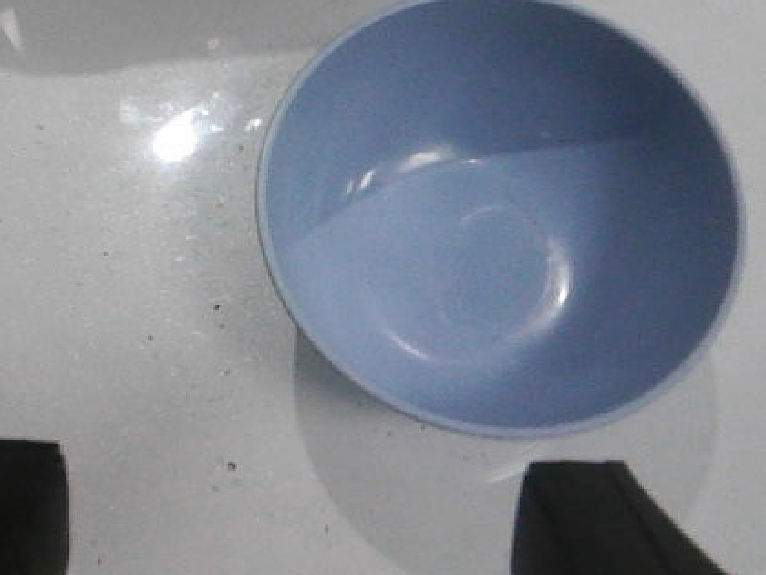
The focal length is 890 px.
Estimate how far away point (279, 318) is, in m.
0.293
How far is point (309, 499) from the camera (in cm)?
27.4
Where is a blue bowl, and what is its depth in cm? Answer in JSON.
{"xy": [498, 207], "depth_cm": 30.0}
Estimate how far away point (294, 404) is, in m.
0.284
